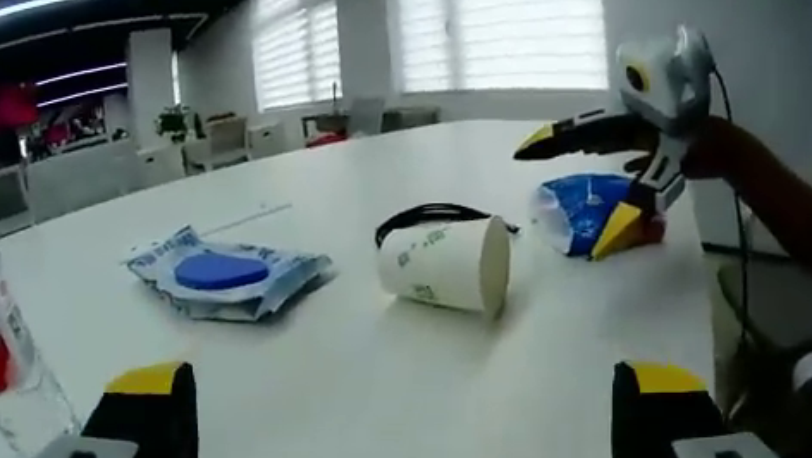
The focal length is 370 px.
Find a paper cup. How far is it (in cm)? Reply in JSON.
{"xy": [448, 262], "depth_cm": 23.5}
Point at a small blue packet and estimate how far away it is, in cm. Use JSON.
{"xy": [234, 283], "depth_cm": 28.5}
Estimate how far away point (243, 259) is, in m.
0.34
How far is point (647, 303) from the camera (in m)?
0.23
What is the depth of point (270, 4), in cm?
401.4
